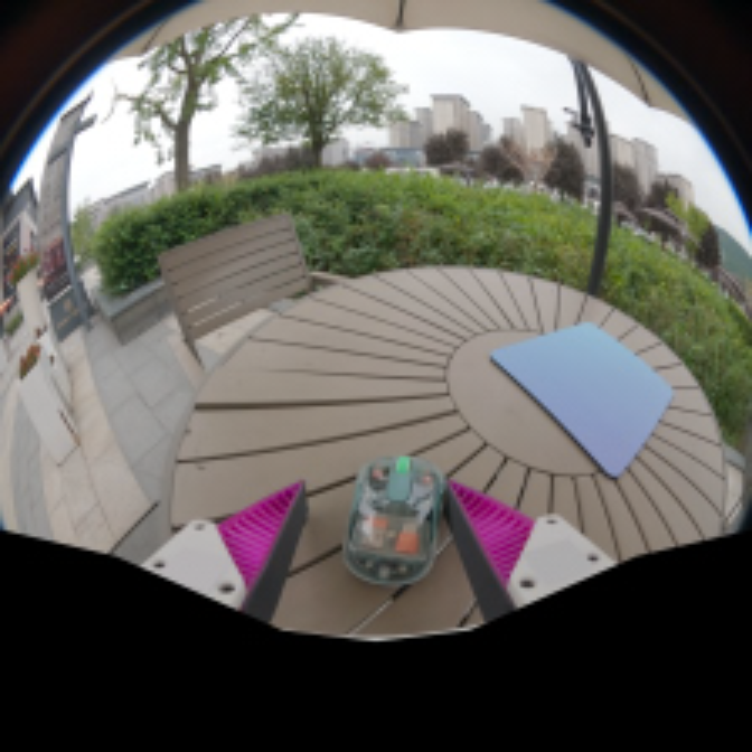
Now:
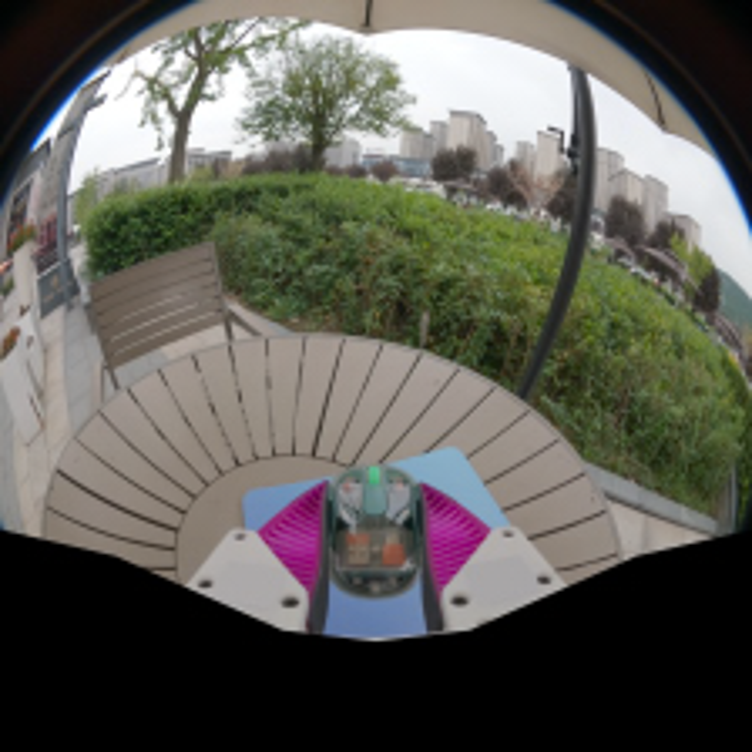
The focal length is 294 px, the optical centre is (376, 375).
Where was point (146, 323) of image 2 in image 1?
[228, 292]
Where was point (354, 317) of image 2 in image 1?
hidden
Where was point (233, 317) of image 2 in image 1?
[317, 281]
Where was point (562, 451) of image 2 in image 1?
[641, 331]
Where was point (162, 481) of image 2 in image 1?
[398, 361]
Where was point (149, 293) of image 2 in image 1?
[229, 262]
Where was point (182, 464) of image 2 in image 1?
[411, 346]
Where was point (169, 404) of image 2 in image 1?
[353, 313]
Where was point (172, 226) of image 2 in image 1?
[192, 231]
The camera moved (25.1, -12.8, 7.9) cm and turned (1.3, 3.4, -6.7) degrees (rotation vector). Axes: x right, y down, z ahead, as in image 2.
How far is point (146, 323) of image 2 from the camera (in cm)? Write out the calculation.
Same point in image 1: (228, 292)
Lens distortion: too large to triangulate
Estimated depth ≈ 69.1 cm
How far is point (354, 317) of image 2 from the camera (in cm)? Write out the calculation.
Same point in image 1: hidden, so can't triangulate
Estimated depth ≈ 184.9 cm
